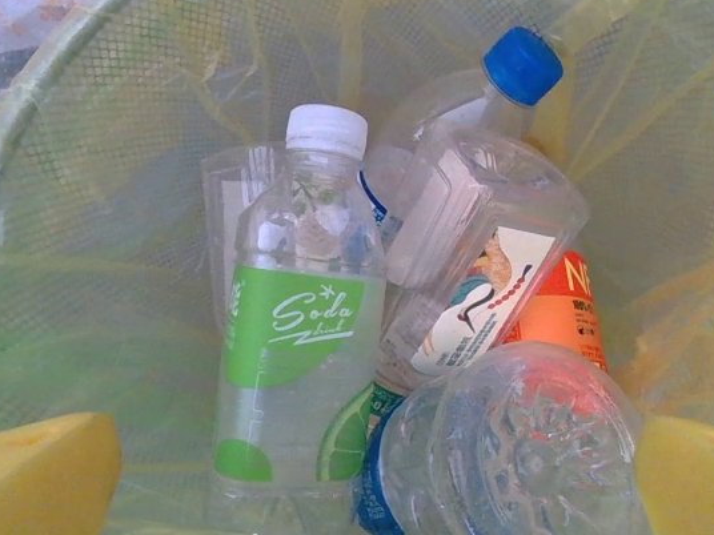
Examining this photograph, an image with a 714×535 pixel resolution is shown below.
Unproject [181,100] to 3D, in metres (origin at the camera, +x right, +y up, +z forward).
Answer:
(-0.076, 0.073, 0.226)

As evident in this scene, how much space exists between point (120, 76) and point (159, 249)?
8.2 cm

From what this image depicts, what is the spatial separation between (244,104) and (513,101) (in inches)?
4.95

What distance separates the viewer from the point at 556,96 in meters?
0.227

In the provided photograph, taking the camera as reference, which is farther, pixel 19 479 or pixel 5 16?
pixel 5 16

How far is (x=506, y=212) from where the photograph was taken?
7.41 inches

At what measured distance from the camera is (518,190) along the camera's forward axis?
0.634ft

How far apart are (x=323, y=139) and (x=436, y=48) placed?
7.9cm

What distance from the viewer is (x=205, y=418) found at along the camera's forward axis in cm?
24.7

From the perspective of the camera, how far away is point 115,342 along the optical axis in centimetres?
21.4

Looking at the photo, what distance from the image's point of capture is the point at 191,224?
0.265m

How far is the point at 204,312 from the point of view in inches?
10.85

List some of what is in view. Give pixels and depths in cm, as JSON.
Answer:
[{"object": "green-labelled soda bottle", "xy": [295, 366], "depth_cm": 18.0}]

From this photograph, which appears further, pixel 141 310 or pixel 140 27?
pixel 141 310

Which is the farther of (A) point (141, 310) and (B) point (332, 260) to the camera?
(A) point (141, 310)

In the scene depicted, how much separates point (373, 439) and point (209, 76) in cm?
16.8

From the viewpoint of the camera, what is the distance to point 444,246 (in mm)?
190

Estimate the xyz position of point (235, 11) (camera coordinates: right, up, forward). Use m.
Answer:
(-0.049, 0.103, 0.206)
